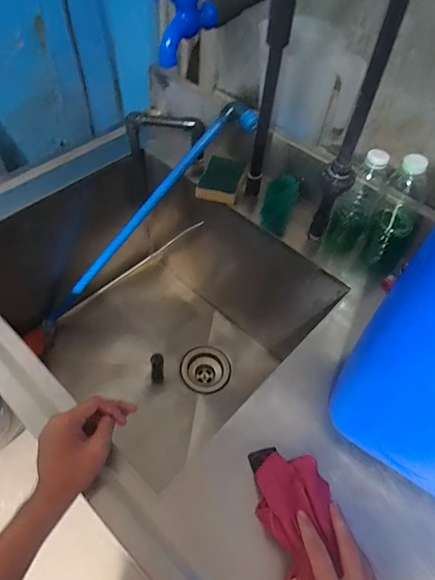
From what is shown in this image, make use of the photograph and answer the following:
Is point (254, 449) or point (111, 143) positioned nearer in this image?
point (254, 449)

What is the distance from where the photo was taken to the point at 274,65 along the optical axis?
0.56m

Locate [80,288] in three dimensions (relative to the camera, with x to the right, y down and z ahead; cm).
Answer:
(-29.6, -0.4, 87.5)

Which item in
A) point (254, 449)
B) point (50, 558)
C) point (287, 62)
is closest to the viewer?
point (254, 449)

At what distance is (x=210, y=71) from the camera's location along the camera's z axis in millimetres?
879

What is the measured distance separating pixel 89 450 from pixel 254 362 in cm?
54.8

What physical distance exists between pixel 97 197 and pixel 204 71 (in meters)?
0.38

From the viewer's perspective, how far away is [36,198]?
69.4 centimetres

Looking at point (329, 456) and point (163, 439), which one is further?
point (163, 439)

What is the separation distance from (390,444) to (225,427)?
18.9 centimetres

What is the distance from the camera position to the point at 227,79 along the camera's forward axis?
0.86m

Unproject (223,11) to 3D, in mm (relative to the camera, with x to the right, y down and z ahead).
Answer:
(8, -372, 530)

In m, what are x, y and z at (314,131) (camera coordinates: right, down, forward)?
(0.193, -0.315, 0.796)

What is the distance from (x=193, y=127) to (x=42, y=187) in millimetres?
291

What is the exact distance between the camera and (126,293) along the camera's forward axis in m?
1.03

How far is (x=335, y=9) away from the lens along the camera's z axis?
63.5 cm

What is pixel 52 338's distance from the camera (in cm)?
95.4

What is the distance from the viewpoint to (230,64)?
823 mm

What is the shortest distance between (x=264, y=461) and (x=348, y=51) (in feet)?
2.12

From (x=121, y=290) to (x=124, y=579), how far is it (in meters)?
0.75

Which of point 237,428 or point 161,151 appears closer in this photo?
point 237,428

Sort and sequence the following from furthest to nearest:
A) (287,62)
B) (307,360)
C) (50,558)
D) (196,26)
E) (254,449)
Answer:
(50,558) → (287,62) → (307,360) → (254,449) → (196,26)

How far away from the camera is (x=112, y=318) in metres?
1.03
